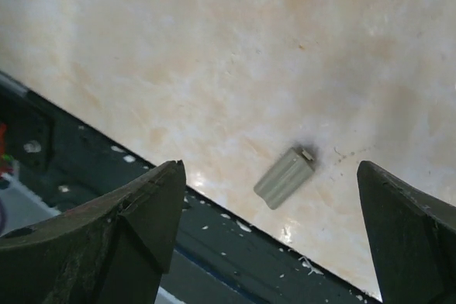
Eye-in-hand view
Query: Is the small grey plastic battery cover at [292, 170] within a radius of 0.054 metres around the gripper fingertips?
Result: no
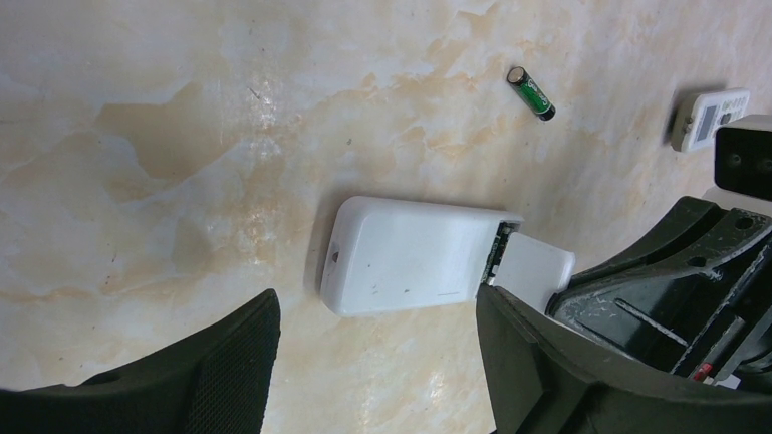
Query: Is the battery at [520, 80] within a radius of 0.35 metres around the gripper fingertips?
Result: yes
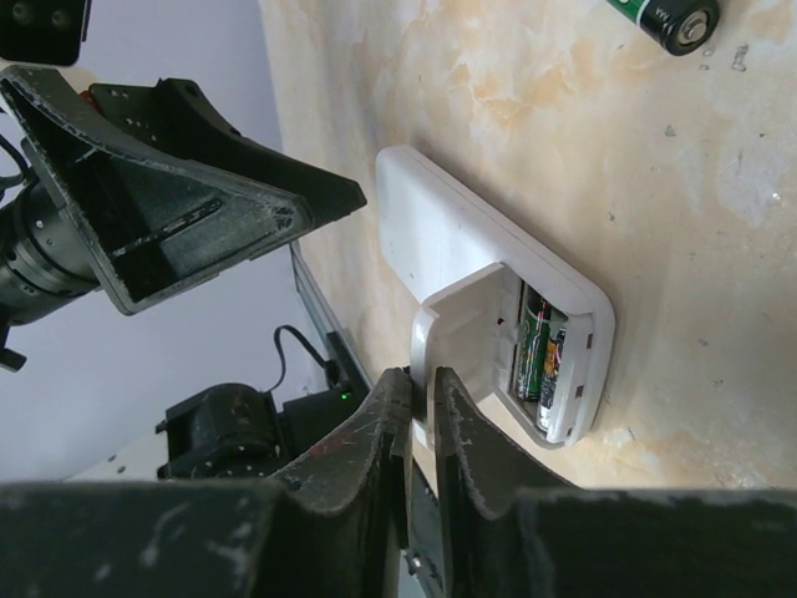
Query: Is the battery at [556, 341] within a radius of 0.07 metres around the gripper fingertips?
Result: yes
